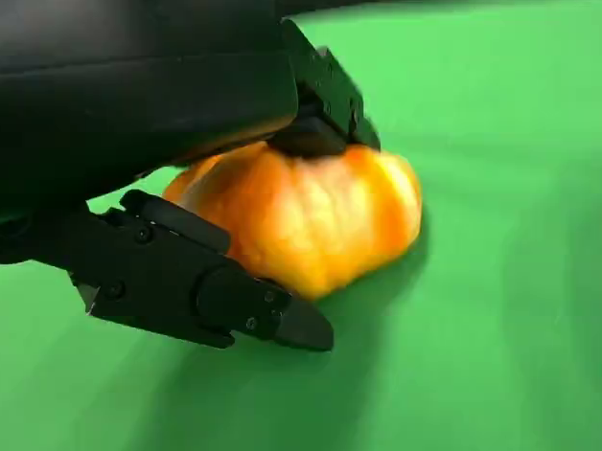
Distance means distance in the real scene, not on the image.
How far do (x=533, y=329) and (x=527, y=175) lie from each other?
0.077m

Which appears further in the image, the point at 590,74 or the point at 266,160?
the point at 590,74

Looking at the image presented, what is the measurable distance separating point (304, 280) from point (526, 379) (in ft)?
0.234

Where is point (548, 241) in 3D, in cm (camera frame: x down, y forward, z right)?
(0.6, 13.7, 9.1)

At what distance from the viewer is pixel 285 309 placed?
112 mm

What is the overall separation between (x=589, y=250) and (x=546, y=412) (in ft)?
0.204

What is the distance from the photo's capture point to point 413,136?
21.0 centimetres

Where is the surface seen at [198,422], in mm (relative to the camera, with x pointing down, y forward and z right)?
(68, 129, -35)

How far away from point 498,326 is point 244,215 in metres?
0.089

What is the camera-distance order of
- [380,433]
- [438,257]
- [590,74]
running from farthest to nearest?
[590,74] > [438,257] > [380,433]

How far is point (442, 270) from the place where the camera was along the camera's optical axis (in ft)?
0.464

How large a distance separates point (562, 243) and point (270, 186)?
0.351 ft

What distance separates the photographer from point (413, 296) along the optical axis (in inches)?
5.40

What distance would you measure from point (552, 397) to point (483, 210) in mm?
77

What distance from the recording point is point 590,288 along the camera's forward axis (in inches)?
4.73

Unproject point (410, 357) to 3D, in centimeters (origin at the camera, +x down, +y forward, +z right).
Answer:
(4.3, 12.1, 3.5)

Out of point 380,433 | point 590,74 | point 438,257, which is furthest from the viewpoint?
point 590,74

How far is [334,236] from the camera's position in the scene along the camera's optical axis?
12.4cm

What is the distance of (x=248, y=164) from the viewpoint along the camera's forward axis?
0.409ft

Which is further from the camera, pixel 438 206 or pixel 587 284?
pixel 438 206

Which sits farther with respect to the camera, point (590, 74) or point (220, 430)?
point (590, 74)

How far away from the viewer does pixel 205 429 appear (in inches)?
4.98

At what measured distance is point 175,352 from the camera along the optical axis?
0.500ft
